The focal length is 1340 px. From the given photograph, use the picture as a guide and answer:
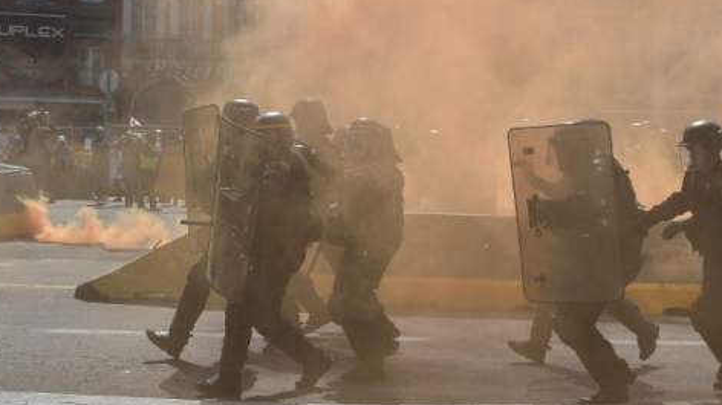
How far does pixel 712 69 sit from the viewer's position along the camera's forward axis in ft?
71.1

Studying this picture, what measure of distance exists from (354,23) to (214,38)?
13942mm

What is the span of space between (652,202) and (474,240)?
6.35m

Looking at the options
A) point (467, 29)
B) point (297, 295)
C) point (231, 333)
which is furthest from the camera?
point (467, 29)

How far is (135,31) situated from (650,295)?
32426 millimetres

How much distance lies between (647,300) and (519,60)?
8.49 metres

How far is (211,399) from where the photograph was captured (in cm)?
676

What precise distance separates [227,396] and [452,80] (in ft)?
43.0

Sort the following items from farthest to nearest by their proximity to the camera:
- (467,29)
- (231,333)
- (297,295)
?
(467,29)
(297,295)
(231,333)

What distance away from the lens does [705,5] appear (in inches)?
816

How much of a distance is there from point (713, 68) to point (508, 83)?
13.1ft

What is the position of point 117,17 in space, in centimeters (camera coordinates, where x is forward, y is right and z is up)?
(4347, -787, 596)

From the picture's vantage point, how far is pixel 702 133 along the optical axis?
7735 millimetres

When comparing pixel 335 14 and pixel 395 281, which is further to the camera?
pixel 335 14

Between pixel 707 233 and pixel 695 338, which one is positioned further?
pixel 695 338

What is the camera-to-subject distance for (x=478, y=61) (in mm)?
19739

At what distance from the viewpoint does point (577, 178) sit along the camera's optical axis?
270 inches

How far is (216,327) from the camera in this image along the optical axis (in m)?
10.2

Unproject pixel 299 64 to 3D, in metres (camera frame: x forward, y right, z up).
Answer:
(21.46, -0.99, 2.19)

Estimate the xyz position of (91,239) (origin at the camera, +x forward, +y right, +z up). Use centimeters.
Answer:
(1844, -371, -51)

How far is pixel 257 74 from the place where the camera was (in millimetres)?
23724

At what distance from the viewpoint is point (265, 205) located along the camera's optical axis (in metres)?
7.02
